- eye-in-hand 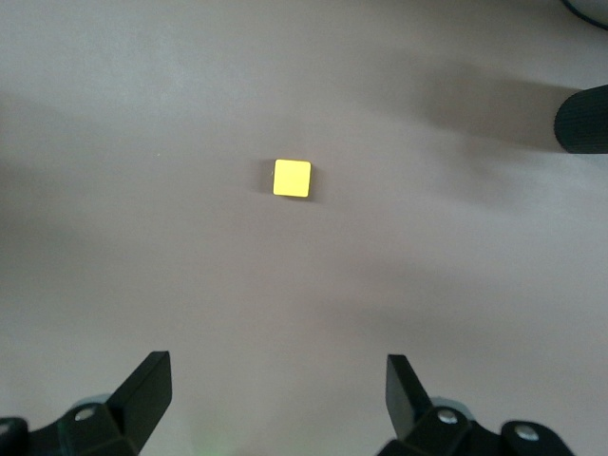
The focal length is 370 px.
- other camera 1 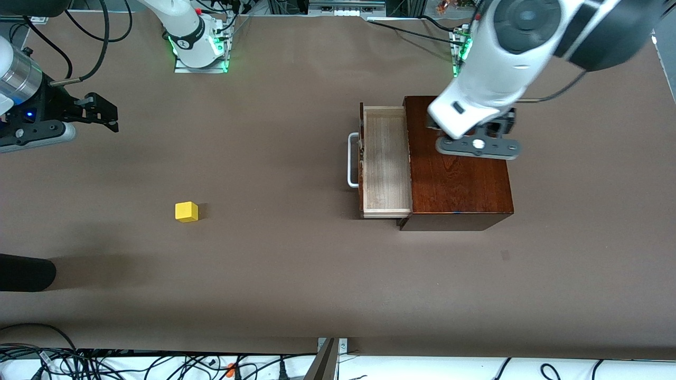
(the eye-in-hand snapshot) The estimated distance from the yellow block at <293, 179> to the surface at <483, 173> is 11.9 inches.
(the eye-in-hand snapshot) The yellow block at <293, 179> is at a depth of 20.6 inches.
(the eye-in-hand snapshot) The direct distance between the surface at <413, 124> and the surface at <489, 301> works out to 12.7 inches.
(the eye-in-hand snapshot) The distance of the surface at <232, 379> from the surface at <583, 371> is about 24.6 inches.
